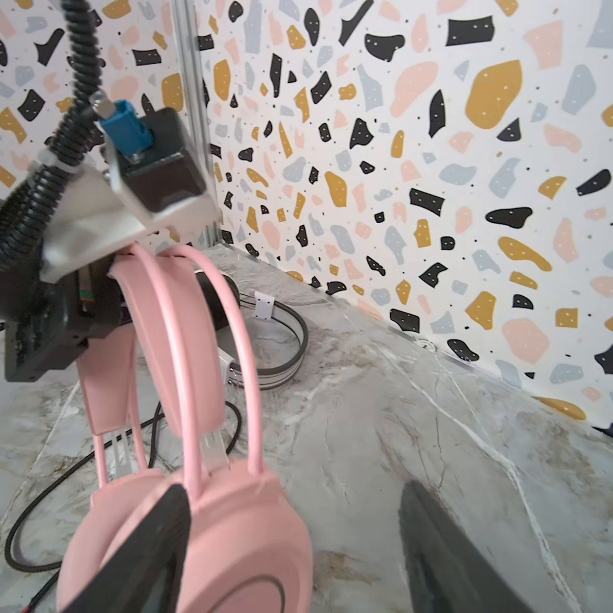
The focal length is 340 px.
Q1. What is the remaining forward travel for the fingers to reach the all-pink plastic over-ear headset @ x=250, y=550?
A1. 1.8 cm

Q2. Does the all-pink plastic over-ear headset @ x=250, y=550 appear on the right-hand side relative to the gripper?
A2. nope

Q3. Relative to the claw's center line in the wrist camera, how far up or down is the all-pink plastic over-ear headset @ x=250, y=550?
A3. down 5.4 cm

